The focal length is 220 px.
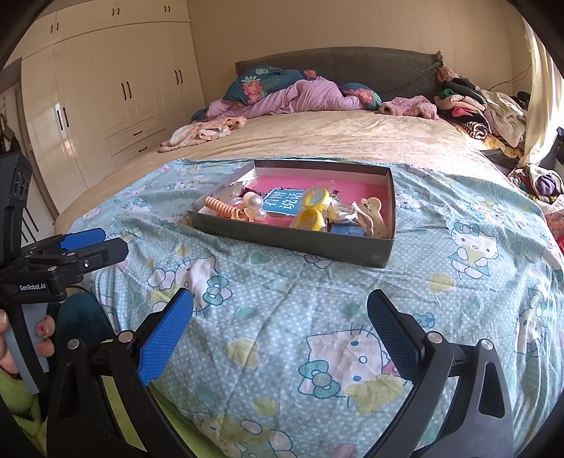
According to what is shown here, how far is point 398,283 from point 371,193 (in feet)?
0.657

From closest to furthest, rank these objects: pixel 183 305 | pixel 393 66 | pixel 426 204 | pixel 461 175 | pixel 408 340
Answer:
1. pixel 408 340
2. pixel 183 305
3. pixel 426 204
4. pixel 461 175
5. pixel 393 66

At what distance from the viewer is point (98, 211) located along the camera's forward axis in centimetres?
49.9

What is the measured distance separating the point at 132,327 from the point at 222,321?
0.137m

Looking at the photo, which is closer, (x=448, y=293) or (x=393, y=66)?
(x=448, y=293)

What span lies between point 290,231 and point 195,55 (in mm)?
3296

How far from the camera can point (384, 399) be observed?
0.120 m

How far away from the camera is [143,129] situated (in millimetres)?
1874

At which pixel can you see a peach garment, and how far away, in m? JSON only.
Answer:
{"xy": [204, 131], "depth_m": 1.048}

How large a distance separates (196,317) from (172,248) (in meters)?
0.147

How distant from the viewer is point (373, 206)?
260 millimetres

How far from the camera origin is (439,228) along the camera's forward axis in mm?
252

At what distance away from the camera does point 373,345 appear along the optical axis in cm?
16.4

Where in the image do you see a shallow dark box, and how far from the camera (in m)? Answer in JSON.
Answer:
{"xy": [292, 243], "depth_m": 0.265}

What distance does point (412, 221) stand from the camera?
28.4 cm

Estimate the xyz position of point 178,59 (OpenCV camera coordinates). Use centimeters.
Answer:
(-131.1, -223.6, 189.7)

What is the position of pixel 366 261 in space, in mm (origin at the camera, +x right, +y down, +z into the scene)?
(101, 36, 238)

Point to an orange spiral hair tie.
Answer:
(220, 205)

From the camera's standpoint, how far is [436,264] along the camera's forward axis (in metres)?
0.210

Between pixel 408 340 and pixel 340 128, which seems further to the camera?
pixel 340 128
